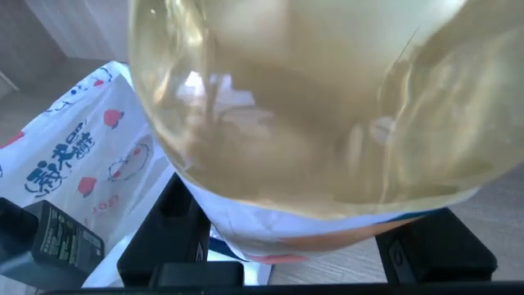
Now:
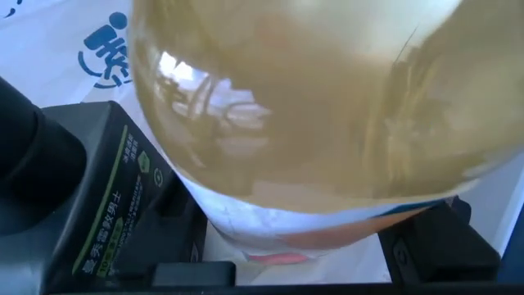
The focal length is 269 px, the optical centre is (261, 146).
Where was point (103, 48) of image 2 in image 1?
[36, 178]
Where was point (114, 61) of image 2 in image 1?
[43, 181]
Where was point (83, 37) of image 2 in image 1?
[25, 176]
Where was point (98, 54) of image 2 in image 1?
[34, 181]
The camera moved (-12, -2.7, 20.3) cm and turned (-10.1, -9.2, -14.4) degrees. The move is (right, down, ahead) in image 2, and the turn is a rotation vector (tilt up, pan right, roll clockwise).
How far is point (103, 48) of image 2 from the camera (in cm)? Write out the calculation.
Same point in image 1: (36, 178)
Lens distortion: small
With the camera's turn undone = (36, 178) rotated by (10.1, 9.2, 14.4) degrees = (104, 84)
Shift in y = 84 - 48 = 36 px
Pixels from centre = 84 - 146 = -62 px
Depth = (focal length * move down - pixels from centre * move ahead) / shift = (269 * (-2.7) - (-62) * 20.3) / 36 = (-726.3 - (-1258.6)) / 36 = 532.3 / 36 = 14.8 cm
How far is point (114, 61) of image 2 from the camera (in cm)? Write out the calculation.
Same point in image 1: (43, 181)
Lens distortion: small
With the camera's turn undone = (43, 181) rotated by (10.1, 9.2, 14.4) degrees = (109, 88)
Shift in y = 88 - 61 = 27 px
Pixels from centre = 88 - 146 = -58 px
Depth = (focal length * move down - pixels from centre * move ahead) / shift = (269 * (-2.7) - (-58) * 20.3) / 27 = (-726.3 - (-1177.4)) / 27 = 451.1 / 27 = 16.7 cm
